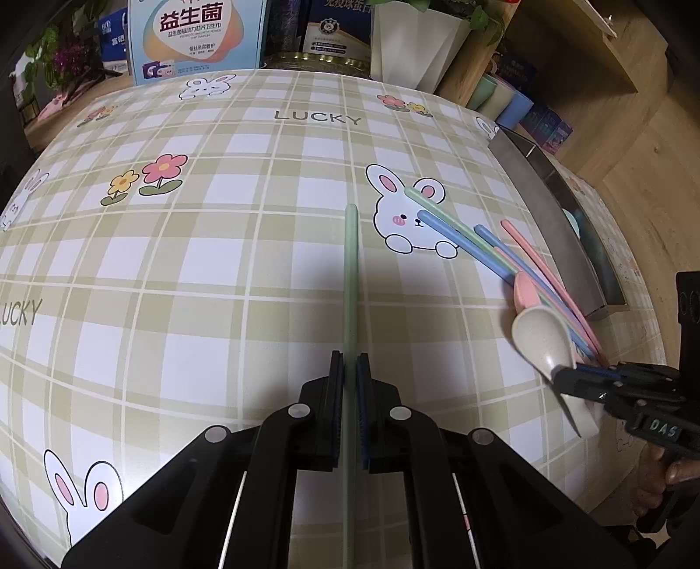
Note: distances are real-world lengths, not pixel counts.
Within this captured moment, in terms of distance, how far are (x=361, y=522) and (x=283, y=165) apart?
239 mm

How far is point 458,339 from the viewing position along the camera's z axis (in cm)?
15.4

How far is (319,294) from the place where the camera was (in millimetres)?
147

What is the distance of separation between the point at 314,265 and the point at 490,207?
0.188 meters

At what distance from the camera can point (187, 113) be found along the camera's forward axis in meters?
0.210

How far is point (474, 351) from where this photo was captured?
0.499 ft

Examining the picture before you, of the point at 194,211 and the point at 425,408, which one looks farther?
the point at 194,211

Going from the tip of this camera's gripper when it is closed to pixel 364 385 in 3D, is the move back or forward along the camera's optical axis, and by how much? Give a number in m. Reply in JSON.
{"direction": "back", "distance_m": 0.036}

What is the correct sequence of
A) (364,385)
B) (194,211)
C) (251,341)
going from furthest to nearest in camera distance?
(194,211) → (251,341) → (364,385)

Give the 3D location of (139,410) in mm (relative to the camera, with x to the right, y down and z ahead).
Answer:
(-104, 60, 94)

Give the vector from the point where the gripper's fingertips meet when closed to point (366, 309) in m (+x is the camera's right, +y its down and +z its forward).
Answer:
(0.011, -0.025, 0.019)

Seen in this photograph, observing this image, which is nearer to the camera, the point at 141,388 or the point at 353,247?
the point at 141,388

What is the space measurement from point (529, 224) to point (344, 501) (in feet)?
0.984

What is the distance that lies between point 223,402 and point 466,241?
191mm

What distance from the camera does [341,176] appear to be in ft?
0.648

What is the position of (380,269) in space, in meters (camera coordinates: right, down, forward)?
(0.020, -0.013, 0.164)

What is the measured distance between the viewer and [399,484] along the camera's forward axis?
4.26 inches

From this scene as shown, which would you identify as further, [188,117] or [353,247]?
[188,117]

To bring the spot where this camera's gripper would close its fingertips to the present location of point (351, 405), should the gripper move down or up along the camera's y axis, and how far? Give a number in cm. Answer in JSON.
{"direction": "down", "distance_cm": 2.1}

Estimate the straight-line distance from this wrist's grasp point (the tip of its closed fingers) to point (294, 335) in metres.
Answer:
0.030

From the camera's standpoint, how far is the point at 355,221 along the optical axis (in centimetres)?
17.8

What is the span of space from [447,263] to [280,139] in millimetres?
176

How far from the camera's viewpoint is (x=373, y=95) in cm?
30.3

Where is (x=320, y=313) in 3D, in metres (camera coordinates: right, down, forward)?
(-0.015, 0.012, 0.142)

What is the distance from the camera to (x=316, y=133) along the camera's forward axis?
22.2cm

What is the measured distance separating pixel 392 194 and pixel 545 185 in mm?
190

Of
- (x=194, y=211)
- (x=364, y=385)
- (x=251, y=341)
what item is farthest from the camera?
(x=194, y=211)
